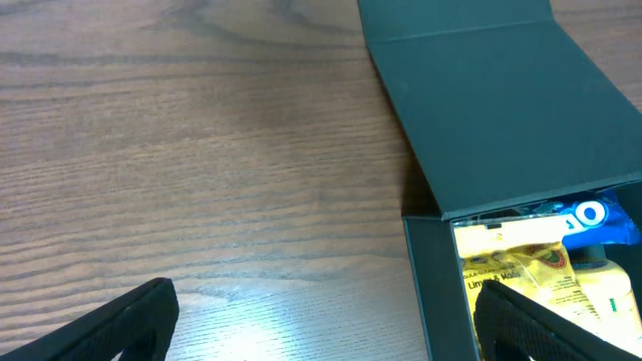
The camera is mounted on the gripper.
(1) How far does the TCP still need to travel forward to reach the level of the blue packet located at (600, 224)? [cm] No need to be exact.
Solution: 16cm
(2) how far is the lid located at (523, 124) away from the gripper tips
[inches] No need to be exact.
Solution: 9in
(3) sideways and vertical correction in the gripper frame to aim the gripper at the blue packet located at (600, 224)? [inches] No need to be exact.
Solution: right 9in and down 3in
